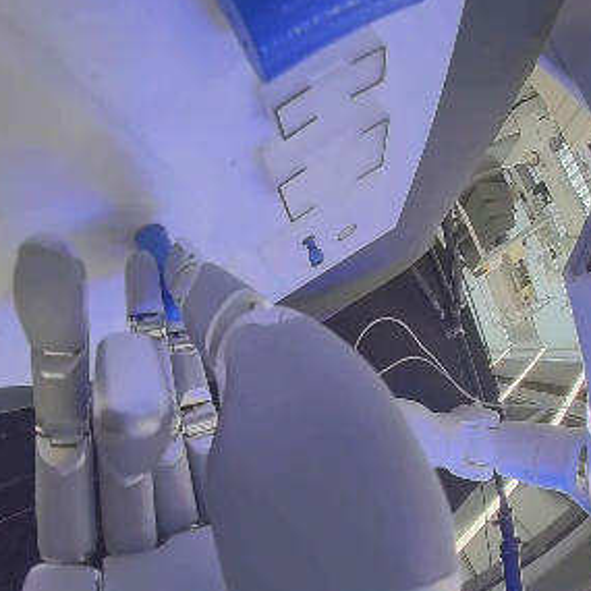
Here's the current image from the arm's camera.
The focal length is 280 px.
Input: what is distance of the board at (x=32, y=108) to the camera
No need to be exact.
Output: 6 centimetres.
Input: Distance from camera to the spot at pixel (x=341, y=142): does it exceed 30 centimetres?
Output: No.
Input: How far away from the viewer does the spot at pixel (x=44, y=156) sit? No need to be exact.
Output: 7 centimetres.
